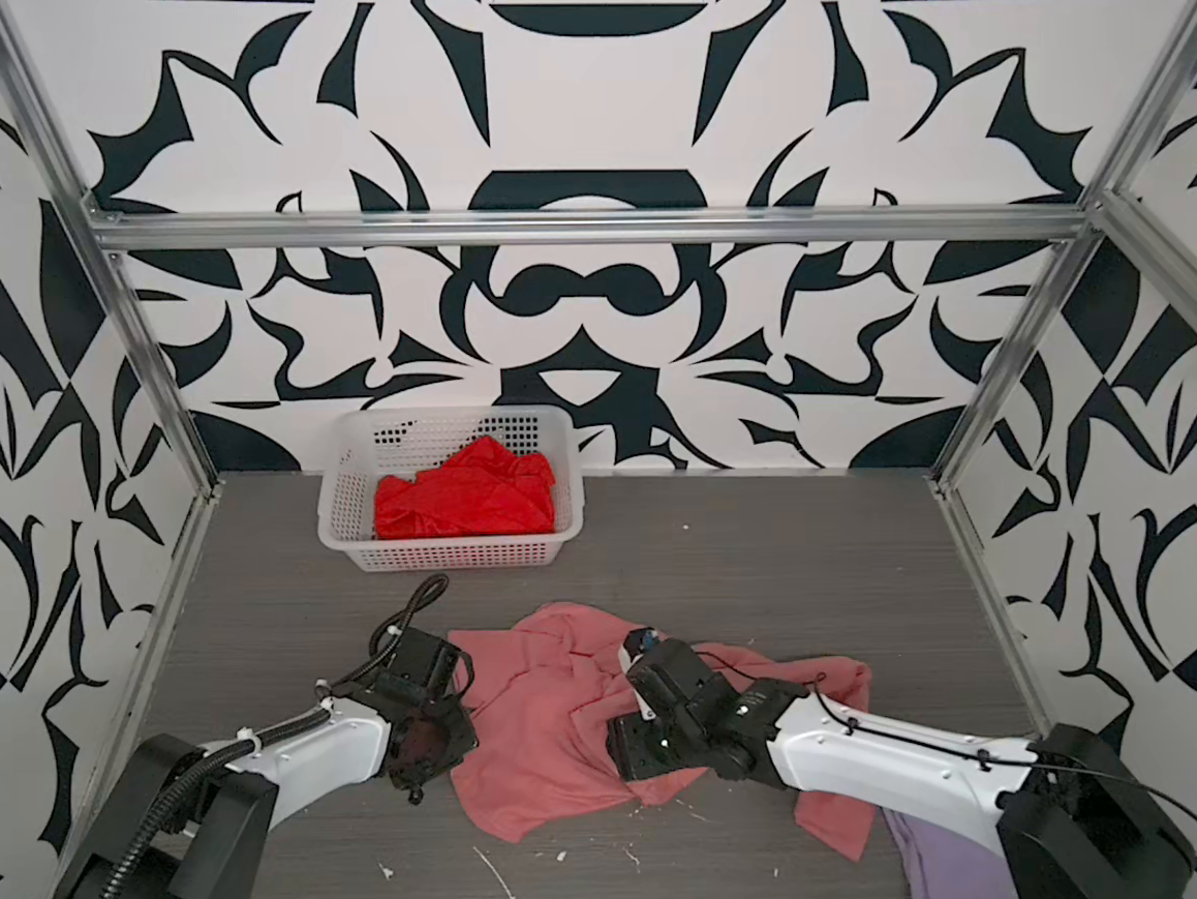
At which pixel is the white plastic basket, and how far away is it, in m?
(403, 486), 1.188 m
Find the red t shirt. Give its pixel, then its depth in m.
(487, 488), 1.139 m
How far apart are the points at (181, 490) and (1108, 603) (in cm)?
130.3
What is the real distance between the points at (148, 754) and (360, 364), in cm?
76.2
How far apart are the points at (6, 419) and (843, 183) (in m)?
0.981
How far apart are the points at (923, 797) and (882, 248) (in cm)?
75.2
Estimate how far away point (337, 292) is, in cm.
104.8
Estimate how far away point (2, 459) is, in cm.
82.8
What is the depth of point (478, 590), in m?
1.090
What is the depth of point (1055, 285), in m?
1.006
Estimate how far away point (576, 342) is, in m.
1.110
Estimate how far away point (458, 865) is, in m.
0.863
